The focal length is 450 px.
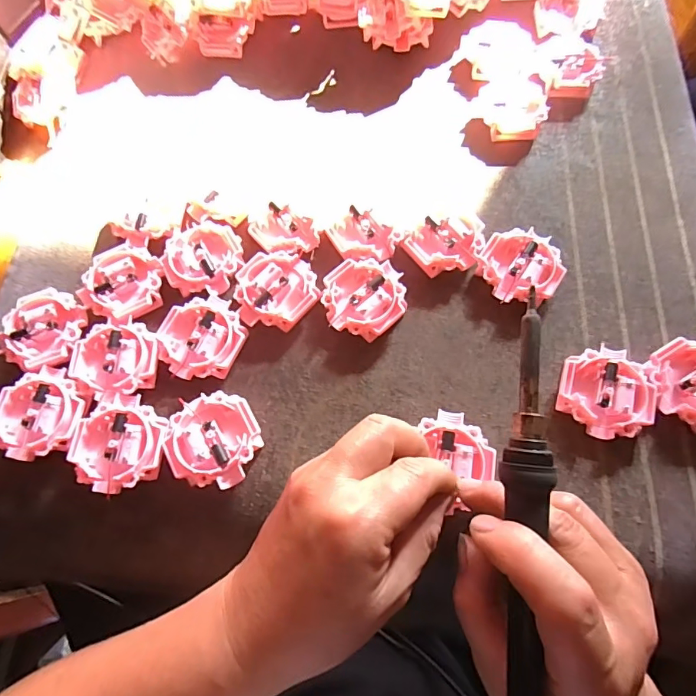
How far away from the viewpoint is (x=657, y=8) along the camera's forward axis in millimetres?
400

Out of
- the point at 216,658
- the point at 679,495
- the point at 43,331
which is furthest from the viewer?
the point at 43,331

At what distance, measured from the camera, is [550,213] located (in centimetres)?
32.8

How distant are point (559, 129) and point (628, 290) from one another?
0.143 metres

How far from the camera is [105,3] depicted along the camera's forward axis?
1.244 ft

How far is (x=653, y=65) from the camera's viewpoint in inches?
14.74

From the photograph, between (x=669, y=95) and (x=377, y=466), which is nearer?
(x=377, y=466)

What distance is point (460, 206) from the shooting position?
31.8 centimetres

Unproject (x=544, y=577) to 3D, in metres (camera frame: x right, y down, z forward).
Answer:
(0.070, 0.081, 0.161)

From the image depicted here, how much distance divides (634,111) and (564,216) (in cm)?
12.0

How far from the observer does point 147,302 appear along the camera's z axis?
299 mm

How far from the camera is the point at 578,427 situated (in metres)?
0.271

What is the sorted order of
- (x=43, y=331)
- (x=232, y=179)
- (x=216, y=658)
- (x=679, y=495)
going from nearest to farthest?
1. (x=216, y=658)
2. (x=679, y=495)
3. (x=43, y=331)
4. (x=232, y=179)

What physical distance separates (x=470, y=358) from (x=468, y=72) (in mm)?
248

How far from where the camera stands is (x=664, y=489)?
0.257m

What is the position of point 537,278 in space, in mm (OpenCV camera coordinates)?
(122, -45, 292)

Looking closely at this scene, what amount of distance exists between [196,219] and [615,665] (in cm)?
32.8

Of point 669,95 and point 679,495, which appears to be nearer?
point 679,495

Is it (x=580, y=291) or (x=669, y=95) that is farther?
(x=669, y=95)

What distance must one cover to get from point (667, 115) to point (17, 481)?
0.524 meters

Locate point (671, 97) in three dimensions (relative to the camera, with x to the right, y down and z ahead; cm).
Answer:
(25.8, -20.0, 36.2)

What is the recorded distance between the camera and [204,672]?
0.647 feet

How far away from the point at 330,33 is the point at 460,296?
0.898 feet
